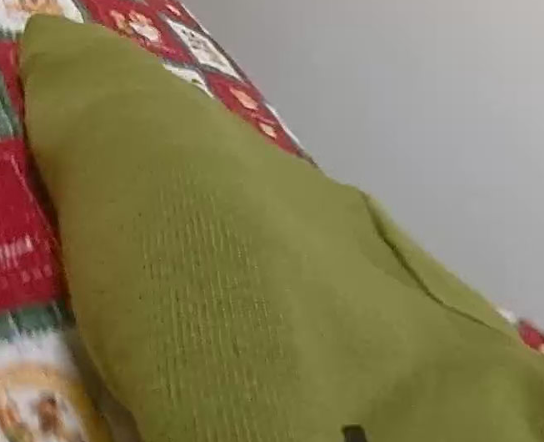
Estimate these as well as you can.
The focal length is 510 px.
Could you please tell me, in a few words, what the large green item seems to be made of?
Soft, ribbed fabric
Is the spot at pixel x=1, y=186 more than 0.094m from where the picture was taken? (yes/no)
Yes.
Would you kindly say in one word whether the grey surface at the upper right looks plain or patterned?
Plain
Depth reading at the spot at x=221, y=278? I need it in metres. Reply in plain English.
From where the picture was taken, the spot at x=221, y=278 is about 0.102m away.
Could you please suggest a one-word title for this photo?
Cosy
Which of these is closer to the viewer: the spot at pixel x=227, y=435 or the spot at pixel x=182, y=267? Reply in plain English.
In the depth comparison of the spot at pixel x=227, y=435 and the spot at pixel x=182, y=267, the closer one is the spot at pixel x=227, y=435.
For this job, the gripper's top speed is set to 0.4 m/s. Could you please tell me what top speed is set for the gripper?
The gripper's top speed is set to 0.4 m/s.
